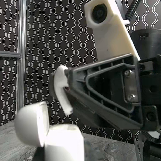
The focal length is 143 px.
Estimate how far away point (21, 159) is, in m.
0.552
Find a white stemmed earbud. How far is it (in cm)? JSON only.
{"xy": [61, 86], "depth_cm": 10.1}
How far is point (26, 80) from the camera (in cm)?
100.1
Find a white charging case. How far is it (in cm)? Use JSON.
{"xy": [64, 154], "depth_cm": 6.8}
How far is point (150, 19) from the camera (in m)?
0.687
